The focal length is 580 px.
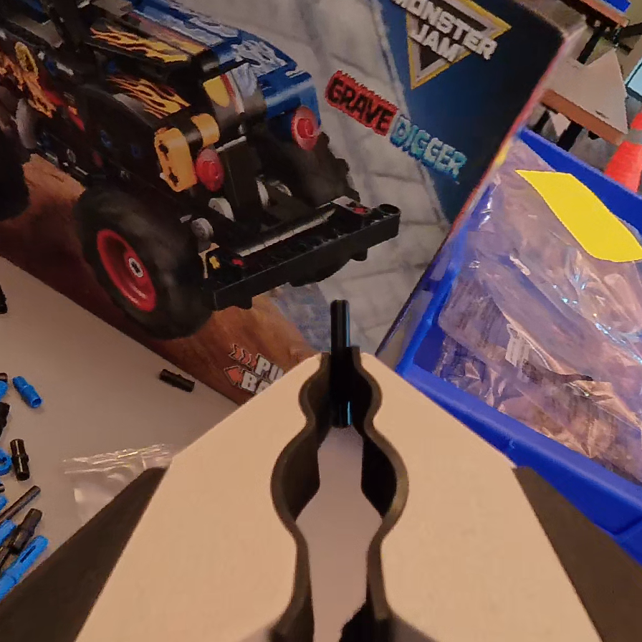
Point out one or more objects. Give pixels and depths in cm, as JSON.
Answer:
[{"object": "short black pin", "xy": [339, 332], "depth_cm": 13.9}]

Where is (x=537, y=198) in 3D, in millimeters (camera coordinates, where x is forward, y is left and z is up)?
(341, -124, 66)

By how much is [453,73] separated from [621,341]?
0.195 metres

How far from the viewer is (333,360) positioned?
0.135 metres

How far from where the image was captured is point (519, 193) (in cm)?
34.0

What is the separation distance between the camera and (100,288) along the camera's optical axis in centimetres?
28.1

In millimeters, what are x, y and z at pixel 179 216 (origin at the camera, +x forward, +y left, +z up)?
(244, 56, 39)

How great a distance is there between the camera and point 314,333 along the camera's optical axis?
0.243 m

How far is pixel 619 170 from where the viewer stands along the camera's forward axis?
273.5 cm

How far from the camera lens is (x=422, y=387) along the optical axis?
261 mm

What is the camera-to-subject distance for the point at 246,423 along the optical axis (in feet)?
0.340

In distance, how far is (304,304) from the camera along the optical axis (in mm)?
239
